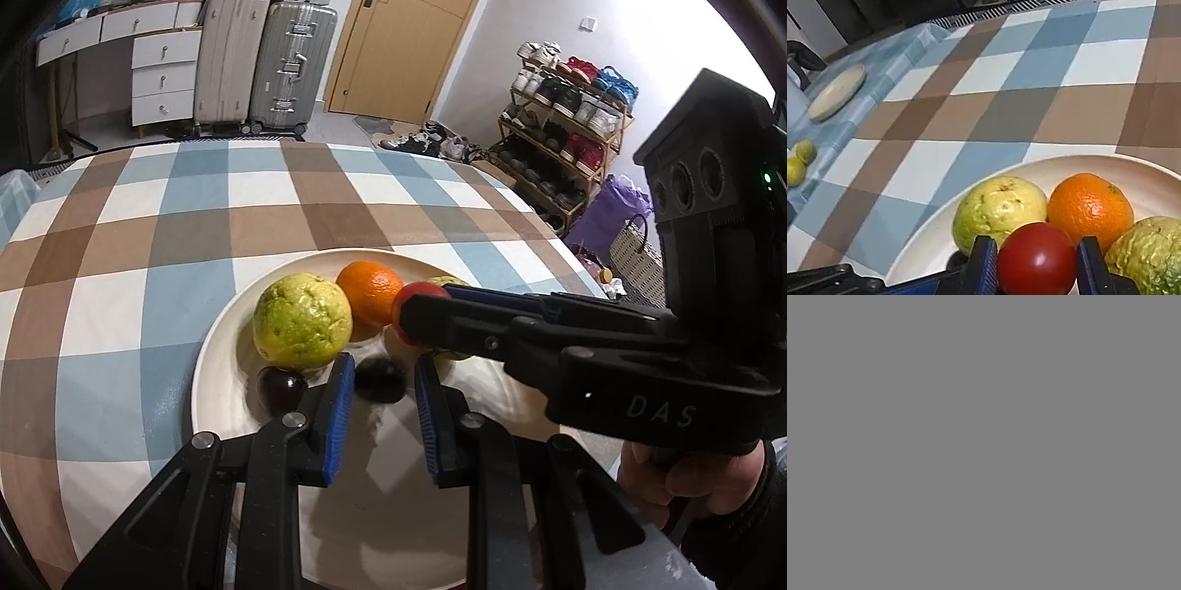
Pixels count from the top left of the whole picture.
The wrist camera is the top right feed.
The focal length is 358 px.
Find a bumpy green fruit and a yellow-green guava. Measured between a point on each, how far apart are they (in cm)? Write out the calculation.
Bumpy green fruit: pixel (1161, 276), depth ≈ 12.3 cm
Yellow-green guava: pixel (998, 210), depth ≈ 17.5 cm
Difference in the image plane ≈ 6.8 cm
Depth difference = 17.5 − 12.3 = 5.2 cm
Distance = √(difference in the image plane² + depth difference²) = √(6.8² + 5.2²) = 8.6 cm
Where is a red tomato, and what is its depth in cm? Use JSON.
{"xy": [1035, 271], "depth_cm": 11.8}
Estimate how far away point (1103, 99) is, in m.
0.276
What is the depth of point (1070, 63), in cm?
32.7
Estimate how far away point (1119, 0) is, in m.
0.383
